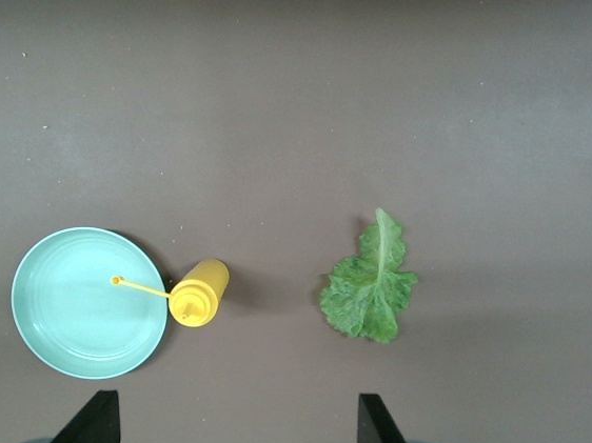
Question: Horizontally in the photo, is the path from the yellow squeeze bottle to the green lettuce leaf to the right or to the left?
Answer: Right

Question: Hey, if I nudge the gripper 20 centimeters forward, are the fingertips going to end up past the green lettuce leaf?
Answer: No

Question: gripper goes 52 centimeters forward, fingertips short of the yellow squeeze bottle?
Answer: No

